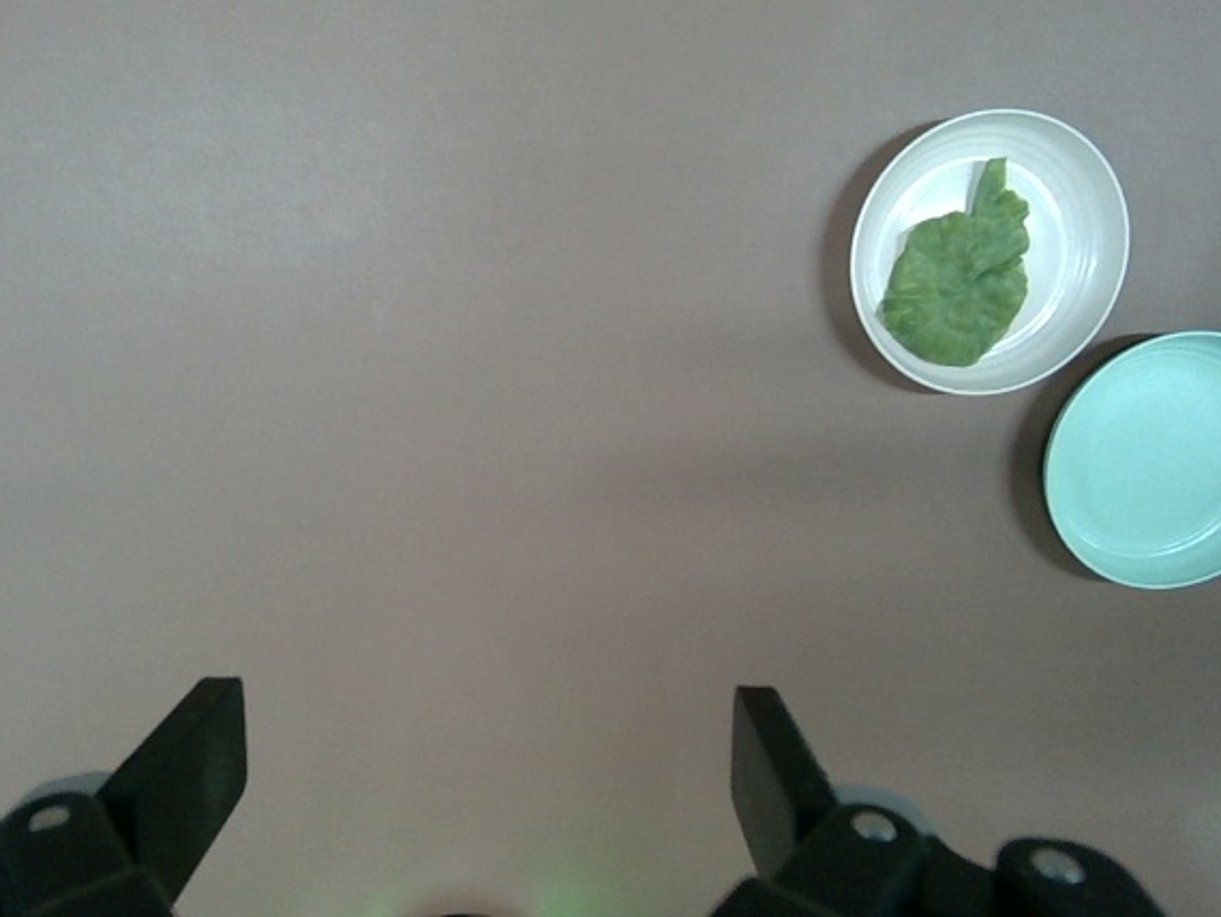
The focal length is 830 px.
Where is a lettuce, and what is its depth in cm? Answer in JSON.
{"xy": [958, 275], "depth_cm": 58.9}
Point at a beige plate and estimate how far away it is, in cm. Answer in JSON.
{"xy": [1080, 211], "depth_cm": 58.3}
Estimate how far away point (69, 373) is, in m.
0.599
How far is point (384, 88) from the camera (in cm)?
56.7
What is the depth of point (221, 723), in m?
0.140
